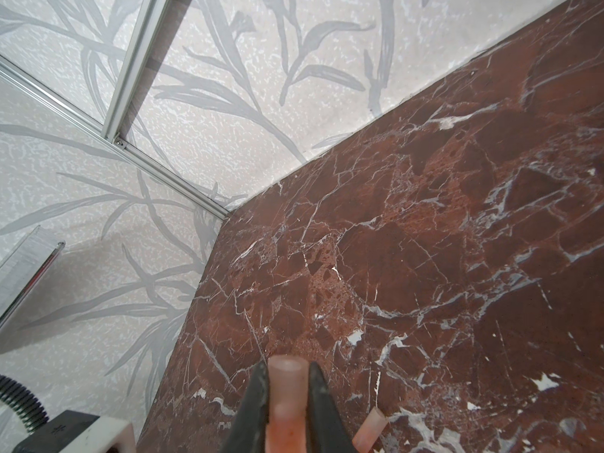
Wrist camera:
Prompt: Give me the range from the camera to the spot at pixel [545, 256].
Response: 0.223 meters.

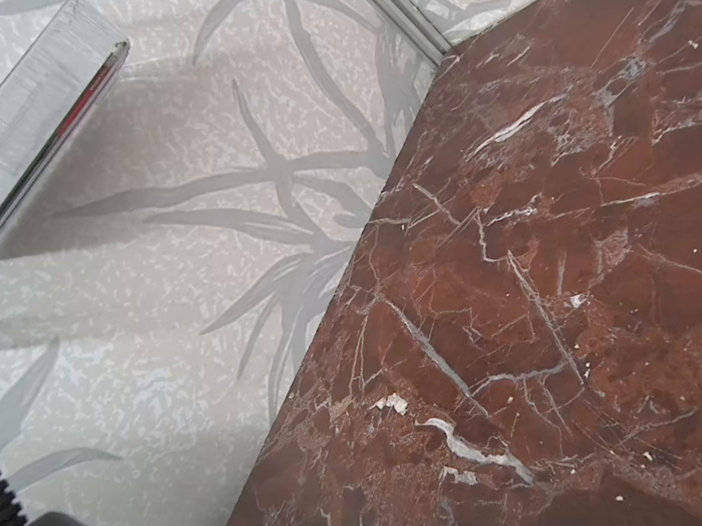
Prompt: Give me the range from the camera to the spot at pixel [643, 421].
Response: 0.249 meters.

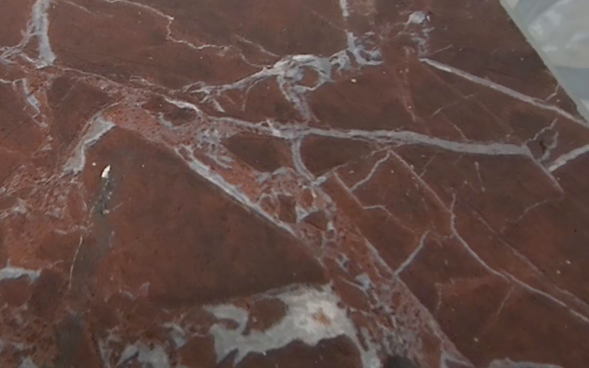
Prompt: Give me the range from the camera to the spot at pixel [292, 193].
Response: 0.219 meters.

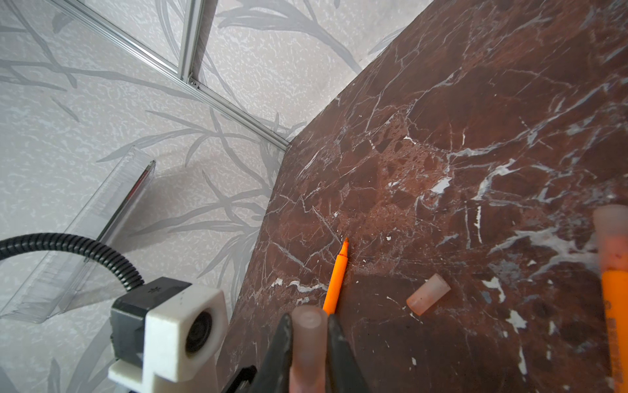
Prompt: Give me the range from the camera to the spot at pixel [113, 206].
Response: 0.471 meters.

